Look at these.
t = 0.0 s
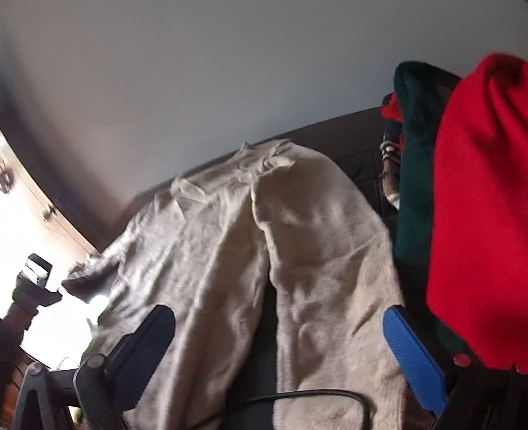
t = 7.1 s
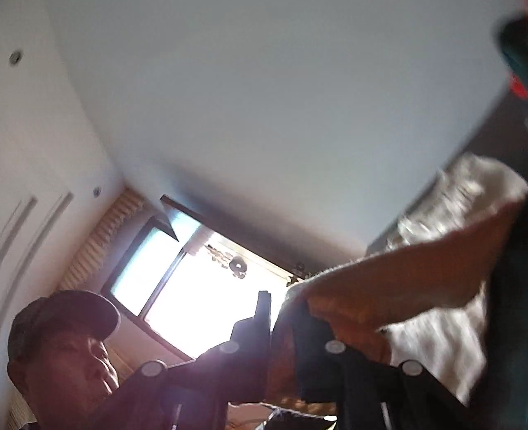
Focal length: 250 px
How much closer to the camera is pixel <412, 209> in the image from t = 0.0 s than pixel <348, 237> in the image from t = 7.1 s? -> 37.3 inches
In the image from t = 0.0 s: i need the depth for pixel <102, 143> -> 32.2 inches
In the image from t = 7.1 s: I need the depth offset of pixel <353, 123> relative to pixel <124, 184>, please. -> -79.5 inches
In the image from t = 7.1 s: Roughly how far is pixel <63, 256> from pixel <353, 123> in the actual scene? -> 123.8 inches
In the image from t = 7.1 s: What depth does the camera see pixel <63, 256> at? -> 89.9 inches
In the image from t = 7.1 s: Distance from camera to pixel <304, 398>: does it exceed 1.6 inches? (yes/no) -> yes
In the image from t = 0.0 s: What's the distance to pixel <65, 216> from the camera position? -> 42.2 inches
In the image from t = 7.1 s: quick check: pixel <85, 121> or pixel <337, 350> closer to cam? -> pixel <337, 350>
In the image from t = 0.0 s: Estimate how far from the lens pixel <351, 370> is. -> 5.8 inches
